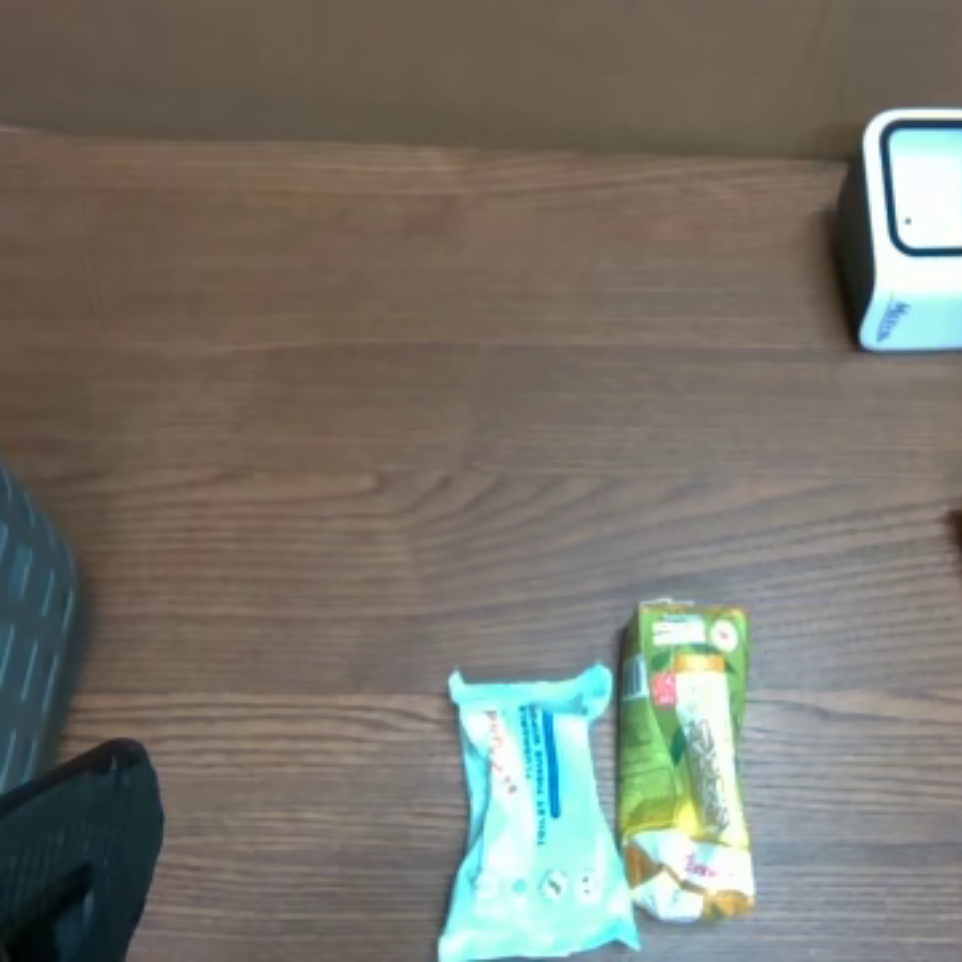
The fingertips will meet the teal packet at column 538, row 907 after a gripper-frame move of 3 cm left, 25 cm down and 18 cm forward.
Relative to the jaws, the side-to-side position of the green packet at column 688, row 639 is 4 cm right.
Looking through the camera, the green packet at column 688, row 639 is about 40 cm away.
